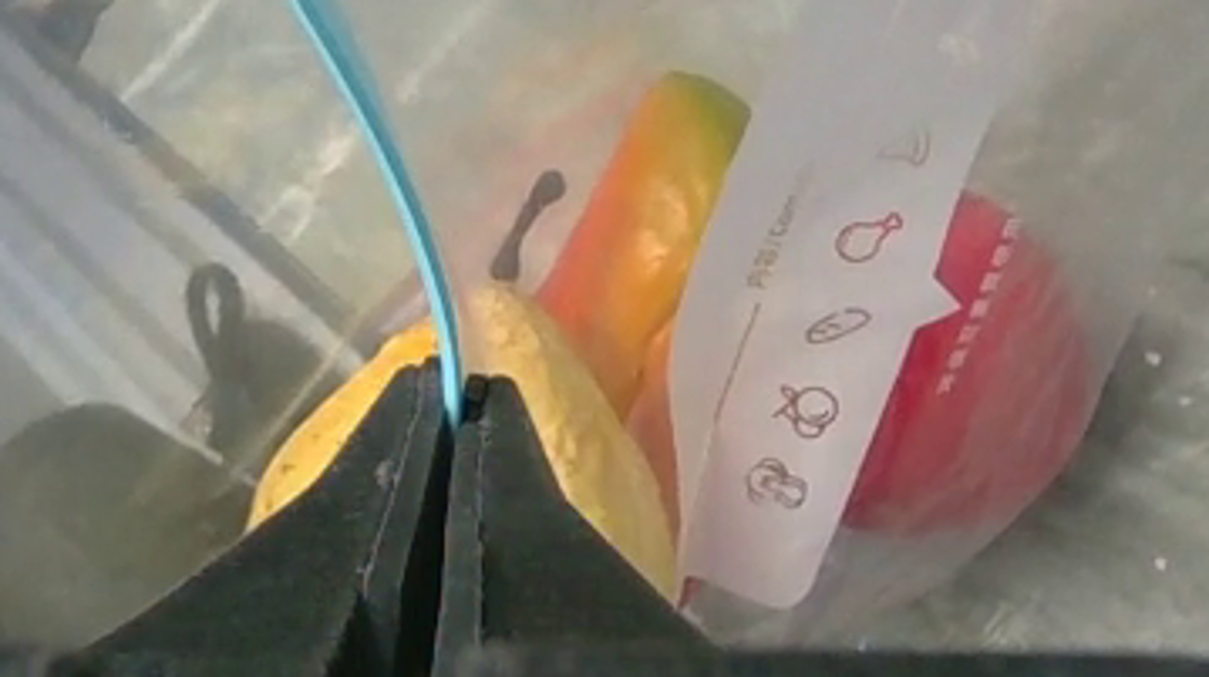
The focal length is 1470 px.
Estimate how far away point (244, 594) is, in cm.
8.7
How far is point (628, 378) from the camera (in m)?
0.248
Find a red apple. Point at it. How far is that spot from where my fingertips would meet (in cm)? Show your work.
Where the fingertips would meet: at (454, 399), depth ≈ 14.9 cm
Red apple: at (985, 415), depth ≈ 28.8 cm
Forward = object depth − fingertip depth = 28.8 − 14.9 = 13.9 cm
Right of the fingertips ≈ 9.9 cm
Down from the fingertips ≈ 2.1 cm
Distance = √(forward² + right² + down²) = √(13.9² + 9.9² + 2.1²) = 17.2 cm
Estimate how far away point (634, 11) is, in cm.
40.3
